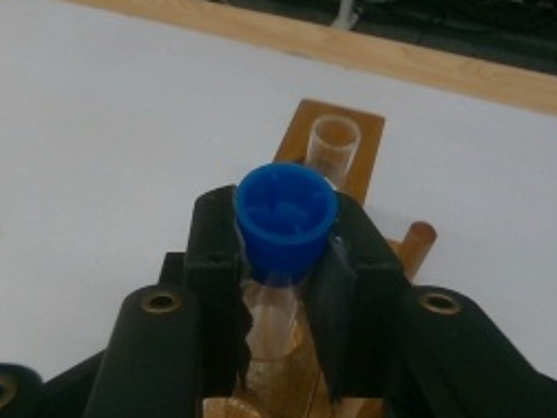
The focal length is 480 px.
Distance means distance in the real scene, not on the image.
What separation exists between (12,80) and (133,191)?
0.509 ft

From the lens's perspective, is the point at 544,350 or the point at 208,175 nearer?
the point at 544,350

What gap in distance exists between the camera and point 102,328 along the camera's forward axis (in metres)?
0.21

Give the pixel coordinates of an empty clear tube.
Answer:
(332,142)

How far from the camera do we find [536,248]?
0.27m

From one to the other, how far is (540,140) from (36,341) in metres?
0.33

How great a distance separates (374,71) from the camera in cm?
41.7

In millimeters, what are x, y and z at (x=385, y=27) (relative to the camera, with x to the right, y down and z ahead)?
(371, -639, 1731)

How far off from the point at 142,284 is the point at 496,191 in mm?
211

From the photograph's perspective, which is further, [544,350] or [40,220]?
[40,220]

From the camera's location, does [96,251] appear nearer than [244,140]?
Yes

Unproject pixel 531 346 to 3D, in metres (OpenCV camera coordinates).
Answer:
(0.113, 0.062, 0.231)

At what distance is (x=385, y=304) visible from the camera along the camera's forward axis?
0.256ft

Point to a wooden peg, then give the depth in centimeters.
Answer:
[416, 239], 17.7 centimeters

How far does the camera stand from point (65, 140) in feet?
0.97

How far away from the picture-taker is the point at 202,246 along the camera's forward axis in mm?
80

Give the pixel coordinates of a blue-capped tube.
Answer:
[286,213]

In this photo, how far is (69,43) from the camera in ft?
1.24

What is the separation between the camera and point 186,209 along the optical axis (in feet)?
0.88
